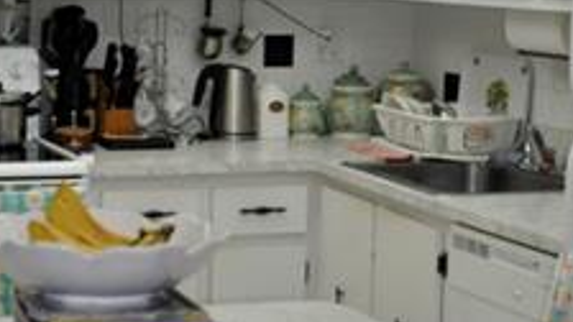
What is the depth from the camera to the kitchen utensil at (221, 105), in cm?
487.6
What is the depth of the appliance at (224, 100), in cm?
487.6
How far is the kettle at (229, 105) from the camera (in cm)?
487.6
